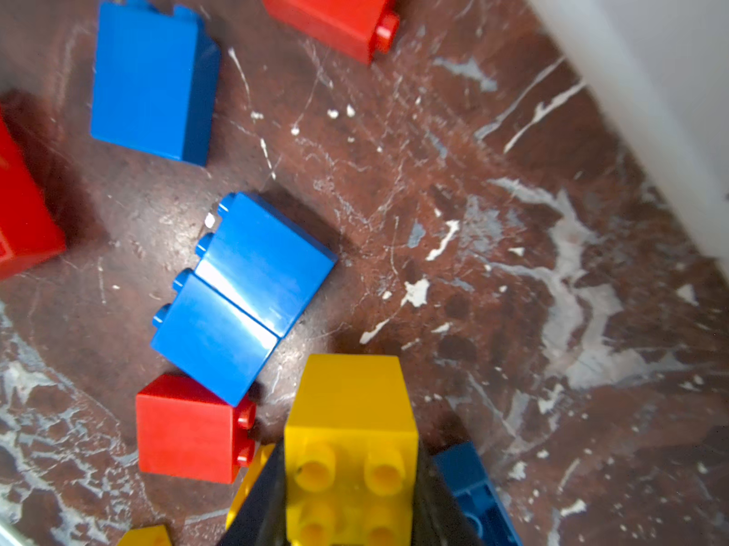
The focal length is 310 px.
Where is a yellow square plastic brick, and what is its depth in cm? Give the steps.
Pixel: (351, 427)
Edge pixels: (284, 450), (417, 450)
Span in the image = 417 - 284 = 133 px
Real span ≈ 3.2 cm
Depth = focal length * real span / span in the image = 310 * 3.2 / 133 = 7.5 cm
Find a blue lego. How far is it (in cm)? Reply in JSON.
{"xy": [157, 58], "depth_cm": 9.6}
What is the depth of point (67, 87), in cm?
11.5
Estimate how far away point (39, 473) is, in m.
0.15
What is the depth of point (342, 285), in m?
0.12
